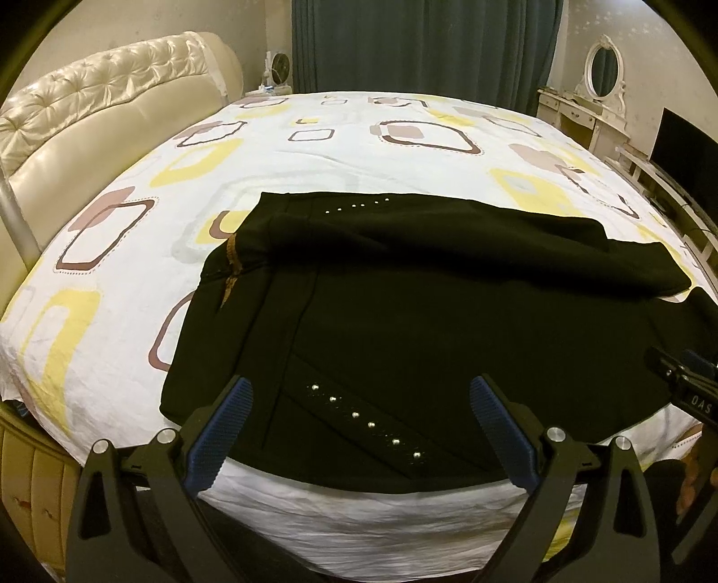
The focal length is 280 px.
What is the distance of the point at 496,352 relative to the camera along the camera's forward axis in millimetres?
196

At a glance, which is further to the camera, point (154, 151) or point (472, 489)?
point (154, 151)

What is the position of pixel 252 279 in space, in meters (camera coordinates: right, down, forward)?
(-0.103, -0.020, 0.243)

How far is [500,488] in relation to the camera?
0.133 meters

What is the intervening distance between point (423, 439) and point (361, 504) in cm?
5.8

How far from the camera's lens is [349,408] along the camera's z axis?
16.8 cm

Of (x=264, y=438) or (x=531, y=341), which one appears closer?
(x=264, y=438)

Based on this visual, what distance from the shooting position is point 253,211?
0.310m

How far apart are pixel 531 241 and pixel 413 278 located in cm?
13.9

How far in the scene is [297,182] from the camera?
0.395 meters

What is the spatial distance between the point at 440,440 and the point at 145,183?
76.8cm

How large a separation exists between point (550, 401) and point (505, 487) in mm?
77

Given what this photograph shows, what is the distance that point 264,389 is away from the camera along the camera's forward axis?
0.176m

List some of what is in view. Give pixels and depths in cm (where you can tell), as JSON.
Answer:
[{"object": "dark teal curtain", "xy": [422, 45]}, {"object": "black studded fabric pants", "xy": [382, 323], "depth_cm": 21.3}]

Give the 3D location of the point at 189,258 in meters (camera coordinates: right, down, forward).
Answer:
(-0.210, -0.050, 0.281)

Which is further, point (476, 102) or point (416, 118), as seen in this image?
point (476, 102)

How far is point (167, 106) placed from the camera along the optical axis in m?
0.697

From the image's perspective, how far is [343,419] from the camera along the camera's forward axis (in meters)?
0.163
